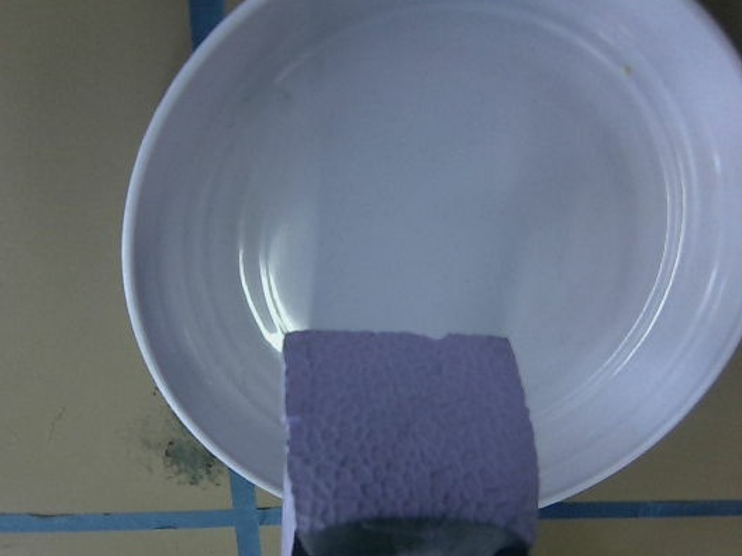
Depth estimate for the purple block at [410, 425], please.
14.8 cm
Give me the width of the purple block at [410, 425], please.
5.5 cm
